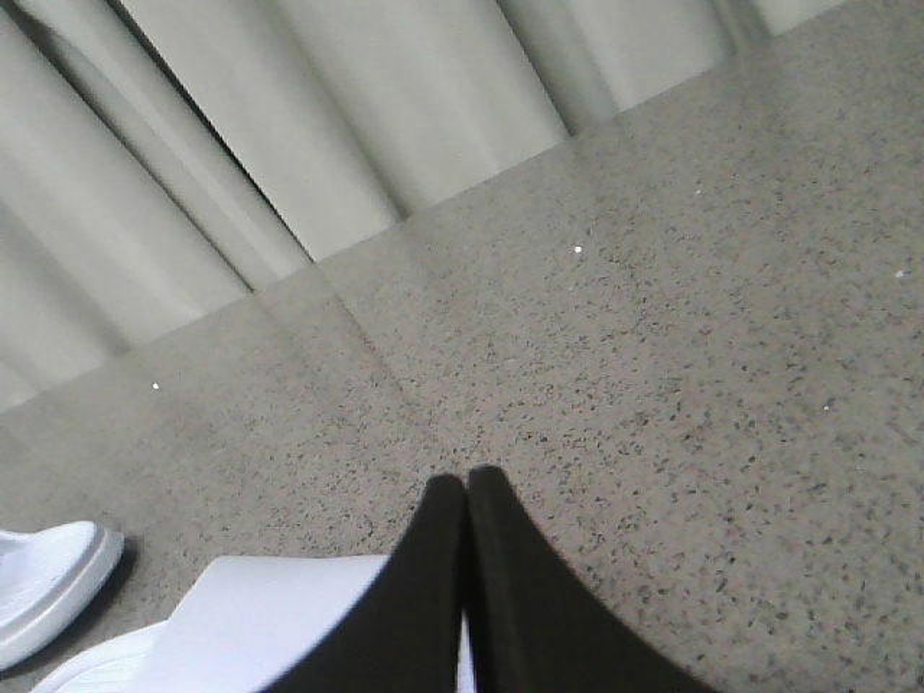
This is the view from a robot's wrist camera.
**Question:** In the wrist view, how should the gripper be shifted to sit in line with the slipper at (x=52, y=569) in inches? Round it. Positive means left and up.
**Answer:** (8, -7)

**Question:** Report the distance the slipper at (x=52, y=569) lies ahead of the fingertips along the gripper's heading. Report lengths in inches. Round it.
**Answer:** 8

